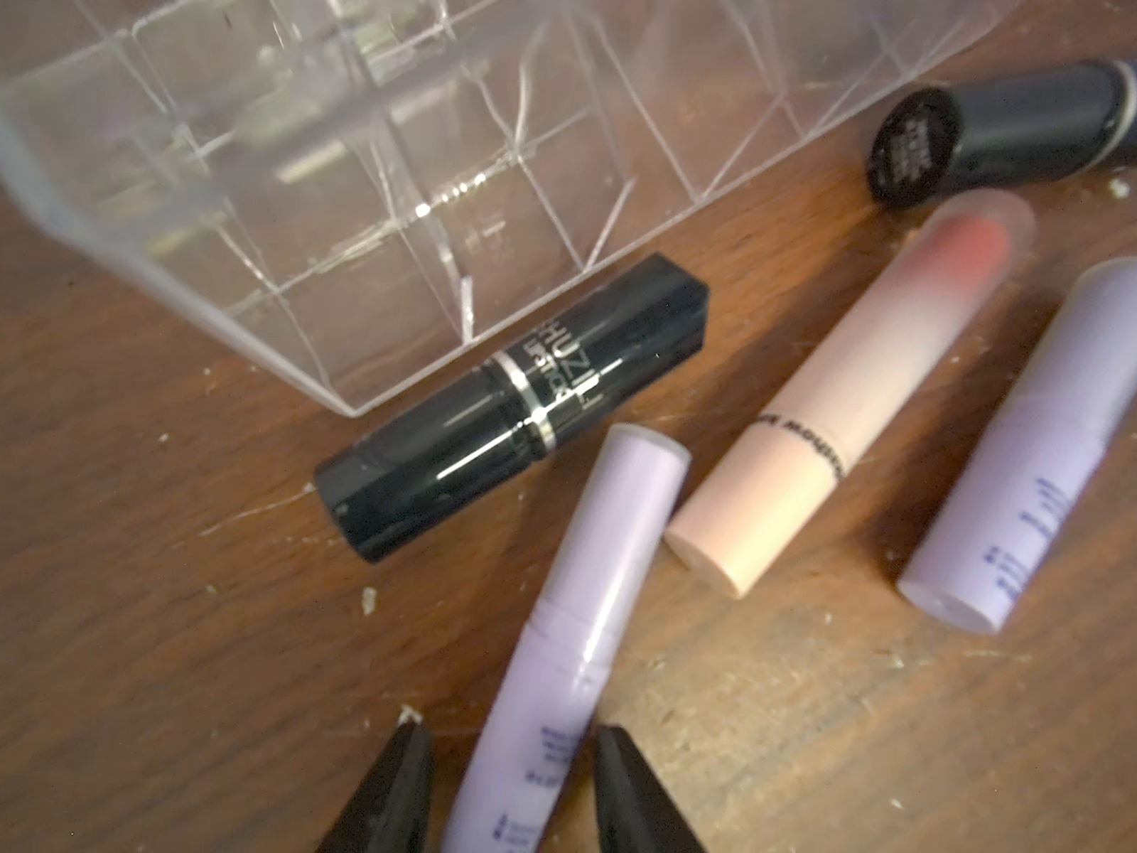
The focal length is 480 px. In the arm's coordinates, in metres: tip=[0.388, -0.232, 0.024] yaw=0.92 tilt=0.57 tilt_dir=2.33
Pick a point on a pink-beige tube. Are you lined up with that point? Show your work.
Pink-beige tube: at (821, 421)
Spot straight below the gripper: (507, 735)
Error right in the picture ≈ 0.058 m
Error up in the picture ≈ 0.057 m
Picture right, in the arm's axes = (cos(yaw), sin(yaw)) = (cos(0.92), sin(0.92)) = (0.606, 0.796)
Picture up, in the arm's axes = (-sin(yaw), cos(yaw)) = (-0.796, 0.606)
Move = error right · picture right + error up · picture up = 0.058 · (0.606, 0.796) + 0.057 · (-0.796, 0.606) = (-0.010, 0.081) m
Goal = tip + move = (0.388, -0.232) + (-0.010, 0.081) = (0.378, -0.151) m
Length of the move = √((-0.010)² + 0.081²) = 0.082 m
Lined up (within 0.02 m)? 0.082 ≥ 0.02, so no
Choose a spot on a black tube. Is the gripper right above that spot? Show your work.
Black tube: at (546, 389)
Spot straight below the gripper: (507, 735)
Error right in the picture ≈ 0.006 m
Error up in the picture ≈ 0.062 m
Picture right, in the arm's axes = (cos(yaw), sin(yaw)) = (cos(0.92), sin(0.92)) = (0.606, 0.796)
Picture up, in the arm's axes = (-sin(yaw), cos(yaw)) = (-0.796, 0.606)
Move = error right · picture right + error up · picture up = 0.006 · (0.606, 0.796) + 0.062 · (-0.796, 0.606) = (-0.046, 0.042) m
Goal = tip + move = (0.388, -0.232) + (-0.046, 0.042) = (0.342, -0.190) m
Length of the move = √((-0.046)² + 0.042²) = 0.062 m
Lined up (within 0.02 m)? 0.062 ≥ 0.02, so no
